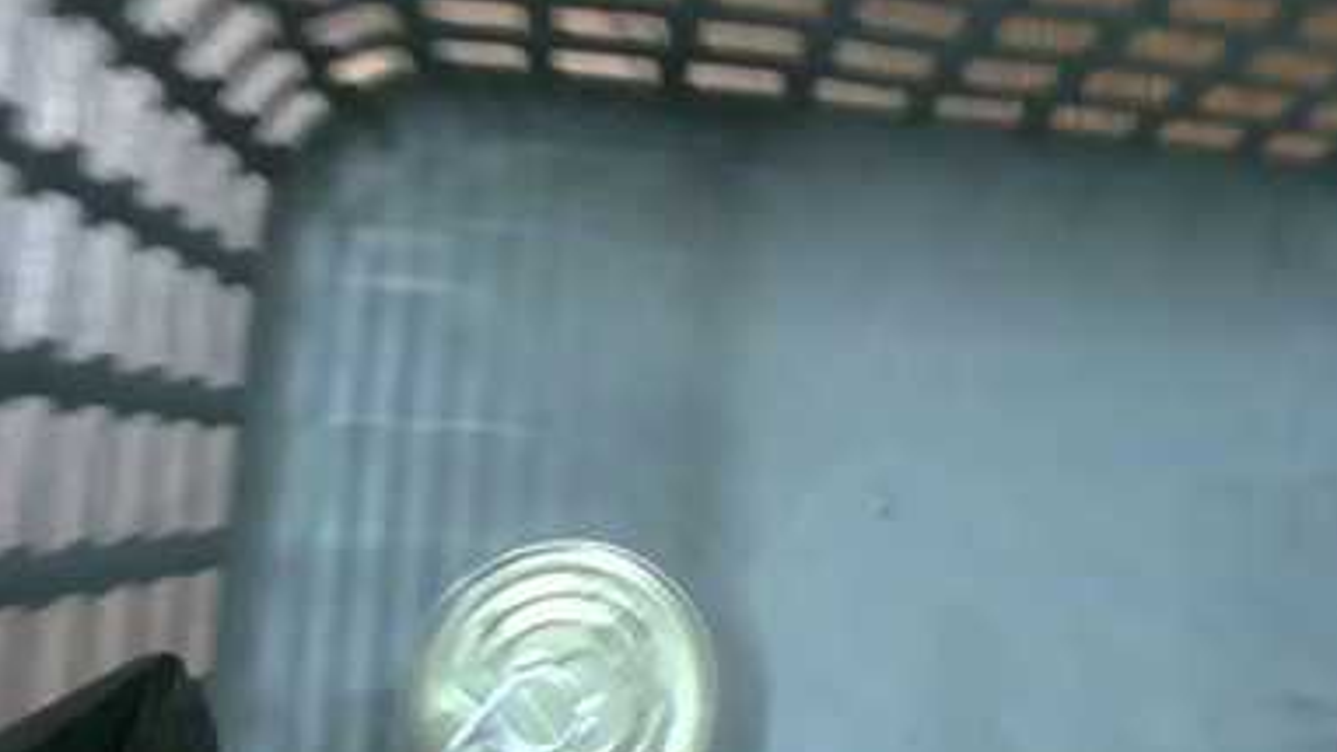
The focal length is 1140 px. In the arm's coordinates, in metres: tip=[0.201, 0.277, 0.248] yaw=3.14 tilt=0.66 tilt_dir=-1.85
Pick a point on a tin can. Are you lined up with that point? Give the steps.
Tin can: pixel (561, 676)
Where the gripper would land if lowered straight down: (601, 576)
Offset right in the image ≈ -0.010 m
Offset up in the image ≈ -0.028 m
Image right, in the arm's axes = (cos(yaw), sin(yaw)) = (cos(3.14), sin(3.14)) = (-1.000, 0.002)
Image up, in the arm's axes = (-sin(yaw), cos(yaw)) = (-0.002, -1.000)
Move = offset right × image right + offset up × image up = -0.010 × (-1.000, 0.002) + (-0.028) × (-0.002, -1.000) = (0.010, 0.028) m
Goal = tip + move = (0.201, 0.277) + (0.010, 0.028) = (0.211, 0.305) m
Distance to move = √(0.010² + 0.028²) = 0.030 m
Lined up (within 0.02 m)? 0.030 ≥ 0.02, so no
